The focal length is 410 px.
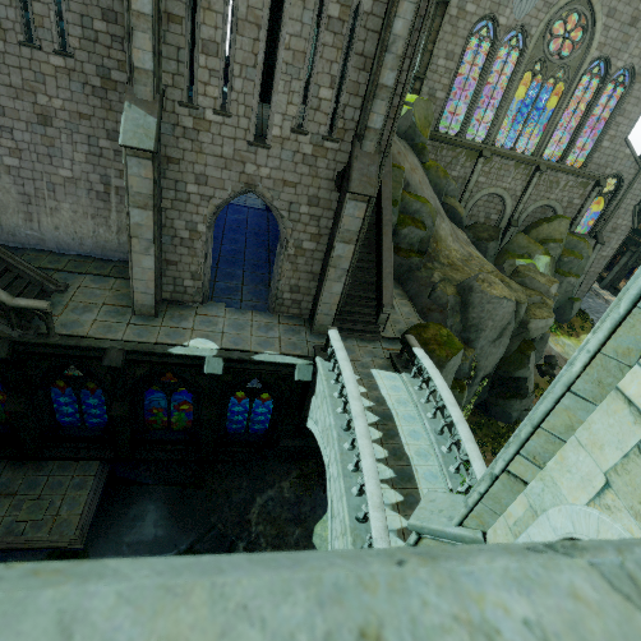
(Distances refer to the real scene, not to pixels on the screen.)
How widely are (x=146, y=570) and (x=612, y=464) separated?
4.01m

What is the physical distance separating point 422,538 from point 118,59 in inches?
668

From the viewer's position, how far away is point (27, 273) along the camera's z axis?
14868mm

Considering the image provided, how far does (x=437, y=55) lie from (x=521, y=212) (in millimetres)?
13733

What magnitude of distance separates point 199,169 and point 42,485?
13162mm

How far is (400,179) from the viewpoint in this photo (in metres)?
20.8

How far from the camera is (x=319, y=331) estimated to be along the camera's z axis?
16.7 metres

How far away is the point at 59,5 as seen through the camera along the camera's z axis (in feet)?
44.9

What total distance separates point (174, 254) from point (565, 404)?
1416 centimetres

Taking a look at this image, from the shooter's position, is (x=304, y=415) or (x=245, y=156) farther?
(x=304, y=415)

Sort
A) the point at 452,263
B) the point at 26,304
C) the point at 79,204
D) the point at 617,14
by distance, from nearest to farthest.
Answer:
the point at 26,304 → the point at 79,204 → the point at 452,263 → the point at 617,14

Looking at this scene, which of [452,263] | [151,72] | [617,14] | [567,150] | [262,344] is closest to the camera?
[151,72]

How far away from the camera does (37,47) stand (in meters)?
14.0

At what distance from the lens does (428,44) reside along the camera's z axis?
2546 centimetres

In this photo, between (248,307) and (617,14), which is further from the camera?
(617,14)

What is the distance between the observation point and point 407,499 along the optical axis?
10880 millimetres

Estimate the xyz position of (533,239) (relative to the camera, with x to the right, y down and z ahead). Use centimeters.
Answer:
(1717, -649, 3211)

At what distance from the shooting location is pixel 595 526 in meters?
3.26

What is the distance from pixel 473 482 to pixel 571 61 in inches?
1171

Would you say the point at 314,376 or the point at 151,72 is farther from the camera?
the point at 314,376

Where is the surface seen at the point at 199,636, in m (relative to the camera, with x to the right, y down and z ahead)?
(-0.07, 0.18, 0.23)

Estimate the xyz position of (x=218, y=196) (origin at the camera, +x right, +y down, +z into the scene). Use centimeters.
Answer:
(-338, -419, 1409)

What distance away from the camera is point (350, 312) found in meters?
17.3
